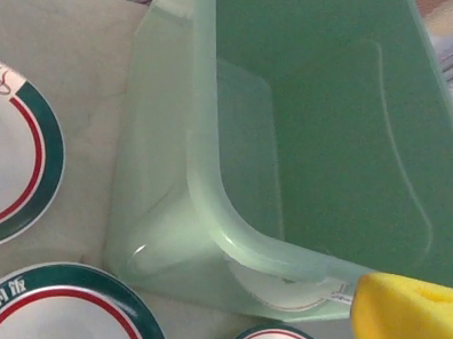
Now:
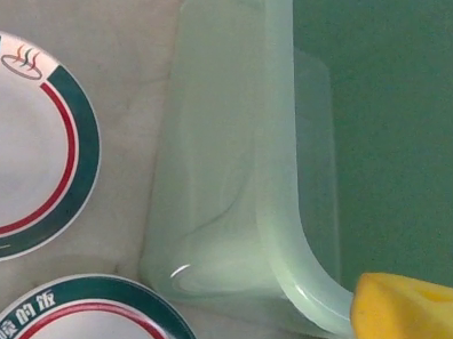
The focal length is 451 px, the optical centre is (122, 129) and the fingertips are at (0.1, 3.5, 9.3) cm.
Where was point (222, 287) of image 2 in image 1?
[172, 259]
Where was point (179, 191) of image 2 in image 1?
[134, 185]
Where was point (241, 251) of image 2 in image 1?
[183, 221]
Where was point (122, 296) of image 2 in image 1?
[87, 282]
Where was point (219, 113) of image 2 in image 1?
[164, 114]
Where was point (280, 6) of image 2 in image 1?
[206, 20]
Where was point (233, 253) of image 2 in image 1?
[178, 225]
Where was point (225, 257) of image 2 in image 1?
[172, 230]
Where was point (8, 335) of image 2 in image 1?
out of view
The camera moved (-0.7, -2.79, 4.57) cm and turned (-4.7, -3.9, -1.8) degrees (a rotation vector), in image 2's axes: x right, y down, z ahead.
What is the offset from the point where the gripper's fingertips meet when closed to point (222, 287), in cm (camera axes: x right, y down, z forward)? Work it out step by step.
In image 1: (172, 259)
Lens distortion: small
With the camera's turn undone = (172, 259) rotated by (4.7, 3.9, 1.8) degrees = (199, 223)
Parallax in y = 223 - 287 = -64 px
Pixels from centre = 223 - 129 = 94 px
Depth = (focal length * move down - pixels from centre * move ahead) / parallax = (451 * (-2.79) - 94 * 4.57) / (-64) = (-1258.29 - 429.58) / (-64) = -1687.87 / (-64) = 26.4 cm
Right of the camera = (x - centre x) * depth / focal length = (222 - 122) * 26.4 / 451 = 5.9 cm
Down from the camera = (y - centre y) * depth / focal length = (287 - 129) * 26.4 / 451 = 9.2 cm
Offset = (right, down, depth) - fingertips = (5.9, 9.2, 26.4) - (0.1, 3.5, 9.3) = (5.8, 5.7, 17.1) cm
Would closing now pinch that exact spot? no
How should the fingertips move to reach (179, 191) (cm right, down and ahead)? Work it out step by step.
In image 1: (134, 185)
Lens distortion: small
With the camera's turn undone = (134, 185) rotated by (4.7, 3.9, 1.8) degrees = (163, 149)
Parallax in y = 149 - 191 = -42 px
Pixels from centre = 149 - 129 = 20 px
Depth = (focal length * move down - pixels from centre * move ahead) / parallax = (451 * (-2.79) - 20 * 4.57) / (-42) = (-1258.29 - 91.4) / (-42) = -1349.69 / (-42) = 32.1 cm
Right of the camera = (x - centre x) * depth / focal length = (179 - 122) * 32.1 / 451 = 4.1 cm
Down from the camera = (y - centre y) * depth / focal length = (191 - 129) * 32.1 / 451 = 4.4 cm
Offset = (right, down, depth) - fingertips = (4.1, 4.4, 32.1) - (0.1, 3.5, 9.3) = (4.0, 0.9, 22.8) cm
Would closing now pinch that exact spot? no
